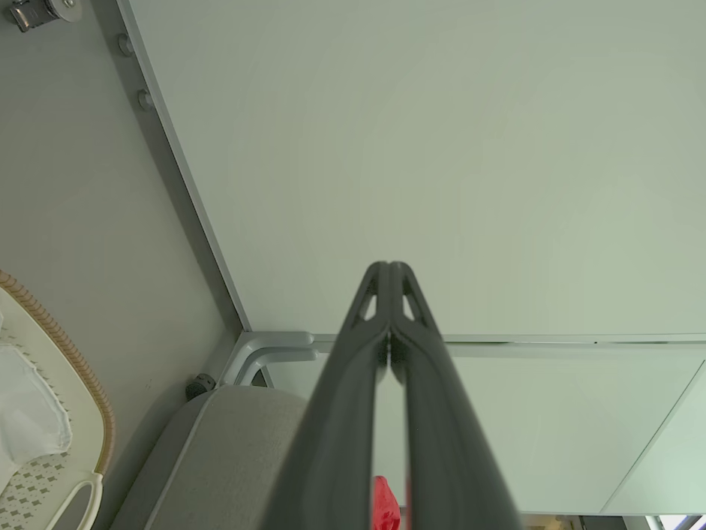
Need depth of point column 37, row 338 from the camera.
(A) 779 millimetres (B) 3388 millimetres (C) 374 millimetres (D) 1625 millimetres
(C)
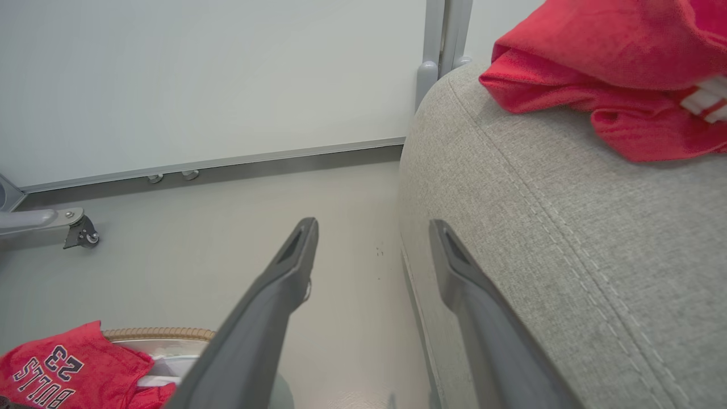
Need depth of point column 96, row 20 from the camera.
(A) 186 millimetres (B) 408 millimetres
(B)
